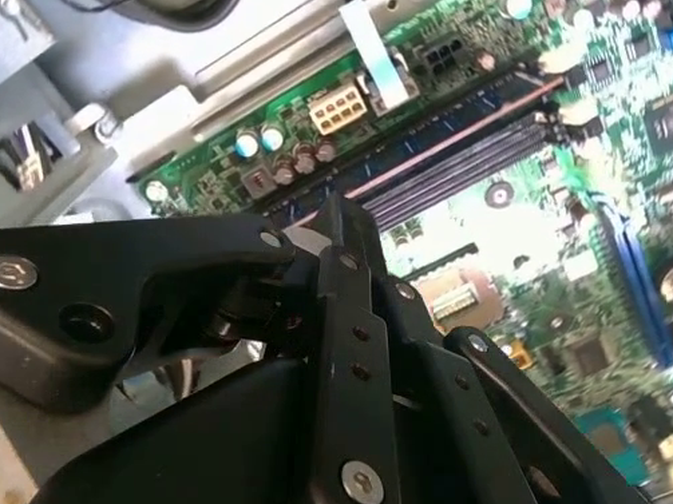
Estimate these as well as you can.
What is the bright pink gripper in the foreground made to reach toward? The gripper in the foreground is black, not pink, and it is over a circuit board.
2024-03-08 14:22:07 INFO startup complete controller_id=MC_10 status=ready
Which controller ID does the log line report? The controller ID is MC_10.
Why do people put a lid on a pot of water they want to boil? A lid keeps heat in, so the water boils sooner.
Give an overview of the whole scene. The camera looks past a dark, jointed gripper with metal screws into an open computer. A green board with long slots, small components and a pale multi-pin socket fills much of the view. Grey metal parts are on the left, and blue cables run along the right side.
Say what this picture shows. A black gripper is held over a green computer circuit board inside a metal case.
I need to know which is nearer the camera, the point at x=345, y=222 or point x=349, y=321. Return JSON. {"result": "point x=349, y=321"}
